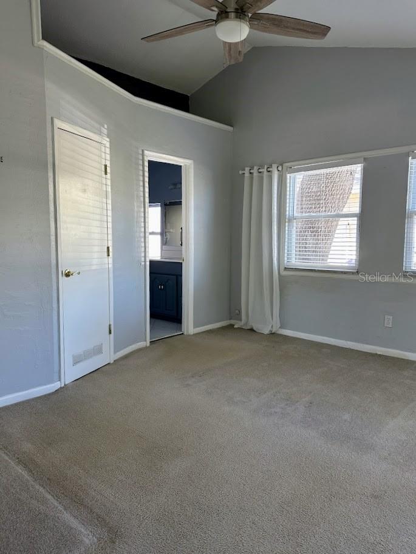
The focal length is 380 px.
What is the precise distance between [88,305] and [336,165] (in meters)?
3.05

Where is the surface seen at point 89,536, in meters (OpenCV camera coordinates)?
(-0.50, 1.09, 1.59)

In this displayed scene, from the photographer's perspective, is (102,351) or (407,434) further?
(102,351)

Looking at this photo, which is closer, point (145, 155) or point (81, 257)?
point (81, 257)

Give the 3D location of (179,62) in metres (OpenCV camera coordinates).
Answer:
(-0.36, -2.74, 4.84)

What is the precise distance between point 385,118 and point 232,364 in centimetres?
295

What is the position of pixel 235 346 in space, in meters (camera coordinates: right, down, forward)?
(0.32, 0.80, 4.37)

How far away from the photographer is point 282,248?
4770mm

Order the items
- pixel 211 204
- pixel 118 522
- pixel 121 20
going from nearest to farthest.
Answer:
pixel 118 522 → pixel 121 20 → pixel 211 204

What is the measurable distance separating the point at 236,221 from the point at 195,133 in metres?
1.27

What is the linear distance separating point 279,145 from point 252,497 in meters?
3.99

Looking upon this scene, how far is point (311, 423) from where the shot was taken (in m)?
2.58

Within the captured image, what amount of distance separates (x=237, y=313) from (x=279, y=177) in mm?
1927

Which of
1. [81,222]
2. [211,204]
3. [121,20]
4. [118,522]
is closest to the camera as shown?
[118,522]

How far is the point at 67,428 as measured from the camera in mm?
2488

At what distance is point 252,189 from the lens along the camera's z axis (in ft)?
16.1

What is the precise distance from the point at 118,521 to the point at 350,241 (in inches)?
140

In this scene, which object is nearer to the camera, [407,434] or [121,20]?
[407,434]

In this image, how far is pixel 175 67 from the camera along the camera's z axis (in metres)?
4.90

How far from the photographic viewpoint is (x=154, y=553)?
151 centimetres

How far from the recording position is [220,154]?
16.6 ft

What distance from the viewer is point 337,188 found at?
4293 millimetres

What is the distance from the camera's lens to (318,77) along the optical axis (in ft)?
14.1
